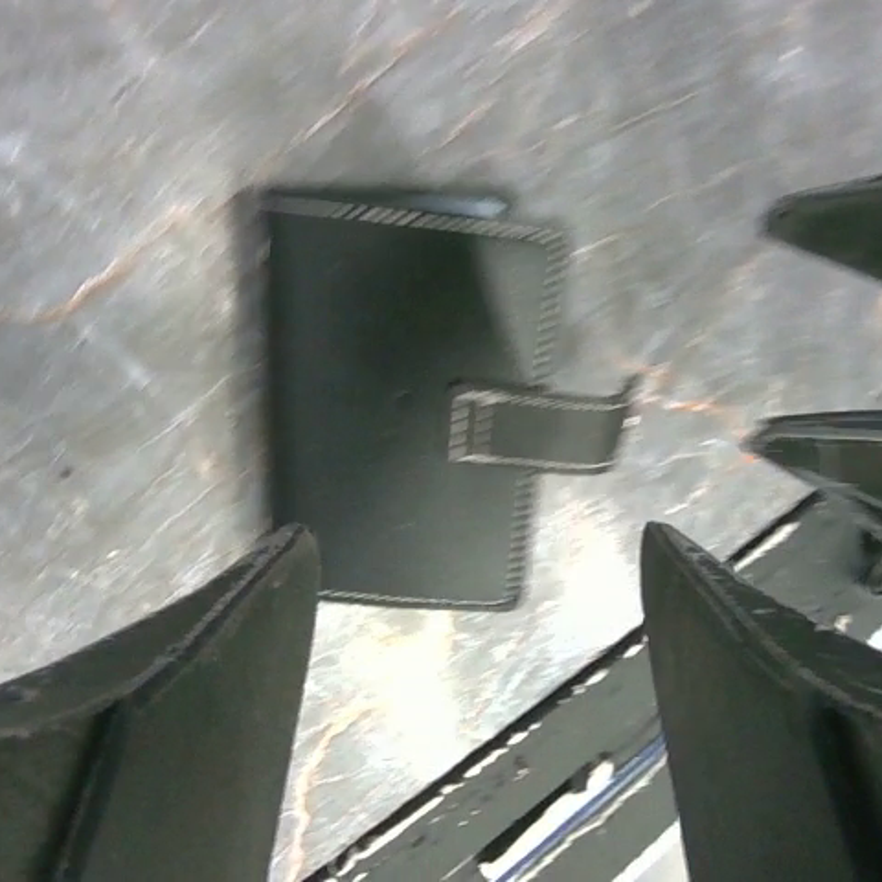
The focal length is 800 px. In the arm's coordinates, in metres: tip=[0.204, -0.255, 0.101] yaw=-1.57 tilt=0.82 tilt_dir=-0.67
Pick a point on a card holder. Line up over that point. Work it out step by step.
Card holder: at (423, 423)
Spot straight below the gripper: (321, 453)
Error right in the picture ≈ 0.023 m
Error up in the picture ≈ 0.007 m
Picture right, in the arm's axes = (cos(yaw), sin(yaw)) = (cos(-1.57), sin(-1.57)) = (0.001, -1.000)
Picture up, in the arm's axes = (-sin(yaw), cos(yaw)) = (1.000, 0.001)
Move = error right × picture right + error up × picture up = 0.023 × (0.001, -1.000) + 0.007 × (1.000, 0.001) = (0.007, -0.023) m
Target = tip + move = (0.204, -0.255) + (0.007, -0.023) = (0.211, -0.278) m
Distance to move = √(0.007² + (-0.023)²) = 0.024 m
Lined up before moving (within 0.02 m)? 0.024 ≥ 0.02, so no
